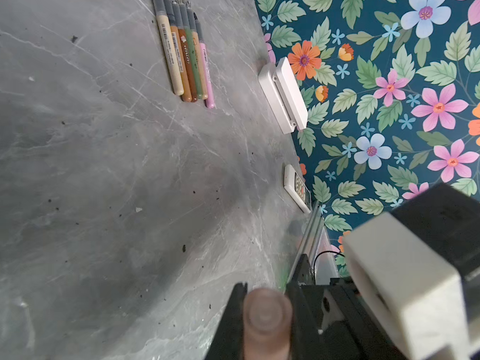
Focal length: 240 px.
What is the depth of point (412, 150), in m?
0.58
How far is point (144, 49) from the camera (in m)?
0.24
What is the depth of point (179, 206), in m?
0.24
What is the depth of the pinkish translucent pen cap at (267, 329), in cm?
7.1
